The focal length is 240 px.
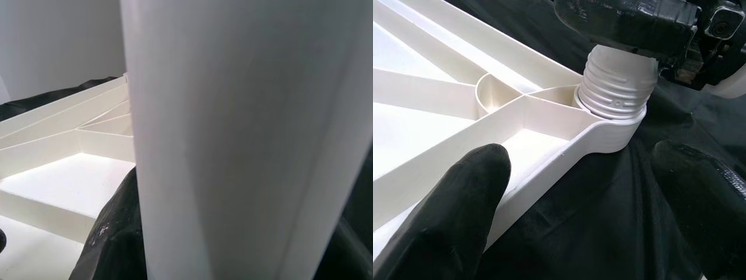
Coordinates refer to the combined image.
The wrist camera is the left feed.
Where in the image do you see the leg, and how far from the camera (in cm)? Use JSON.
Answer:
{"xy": [233, 140], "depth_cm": 4.8}

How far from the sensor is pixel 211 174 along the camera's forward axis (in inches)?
2.04

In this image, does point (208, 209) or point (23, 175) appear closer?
point (208, 209)

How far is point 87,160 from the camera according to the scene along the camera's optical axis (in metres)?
0.33

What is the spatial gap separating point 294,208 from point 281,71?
0.03 m

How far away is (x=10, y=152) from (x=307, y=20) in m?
0.37

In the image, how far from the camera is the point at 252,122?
0.154 feet

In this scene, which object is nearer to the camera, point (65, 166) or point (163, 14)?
point (163, 14)

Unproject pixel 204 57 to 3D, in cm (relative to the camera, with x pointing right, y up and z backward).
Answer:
(0.3, 1.5, -4.3)

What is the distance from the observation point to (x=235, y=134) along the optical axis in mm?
48

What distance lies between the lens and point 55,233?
8.60 inches

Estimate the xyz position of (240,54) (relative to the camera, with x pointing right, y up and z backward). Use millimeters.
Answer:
(10, 15, -43)

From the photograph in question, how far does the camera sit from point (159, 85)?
1.87 inches

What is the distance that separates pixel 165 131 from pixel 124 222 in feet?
0.09

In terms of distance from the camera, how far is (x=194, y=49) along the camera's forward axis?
43 millimetres

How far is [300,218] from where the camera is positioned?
0.06m

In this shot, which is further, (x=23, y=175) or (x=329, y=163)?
(x=23, y=175)

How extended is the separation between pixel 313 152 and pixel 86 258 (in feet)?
0.19
